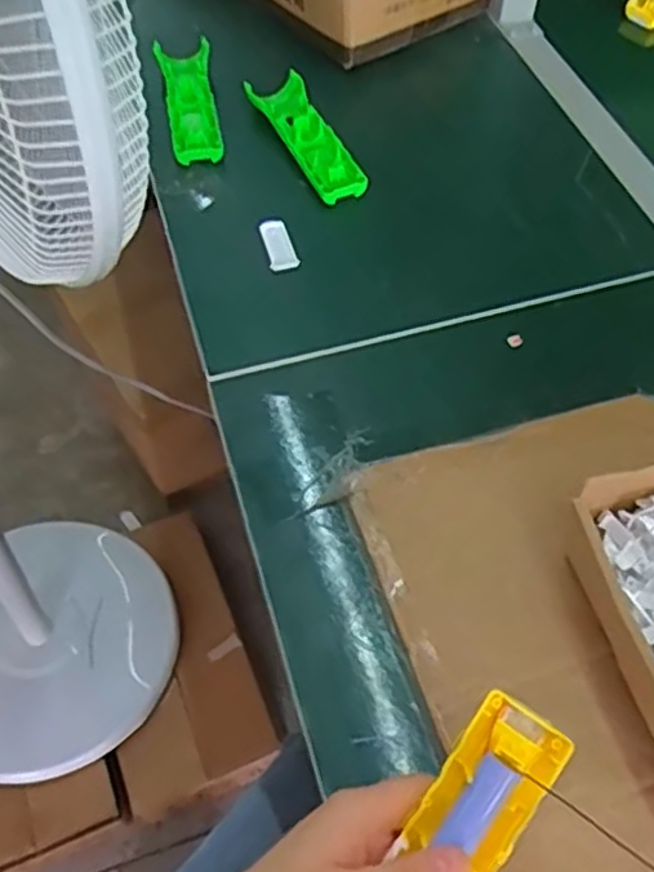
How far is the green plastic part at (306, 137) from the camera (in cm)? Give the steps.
Edges: (249, 82), (332, 206)
Real size ≈ 13.4 cm
Size in pixels = √((332 − 249)² + (206 − 82)²) = 149 px
Focal length ≈ 770 px
Distance = focal length × real size ÷ size in pixels = 770 × 13.4 ÷ 149 = 69.2 cm
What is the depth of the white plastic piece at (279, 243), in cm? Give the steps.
Edges: (271, 219), (286, 271)
Real size ≈ 4.4 cm
Size in pixels = √((286 − 271)² + (271 − 219)²) = 54 px
Distance = focal length × real size ÷ size in pixels = 770 × 4.4 ÷ 54 = 62.7 cm
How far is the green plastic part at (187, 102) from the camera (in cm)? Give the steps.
Edges: (200, 37), (218, 163)
Real size ≈ 11.8 cm
Size in pixels = √((218 − 200)² + (163 − 37)²) = 127 px
Distance = focal length × real size ÷ size in pixels = 770 × 11.8 ÷ 127 = 71.5 cm
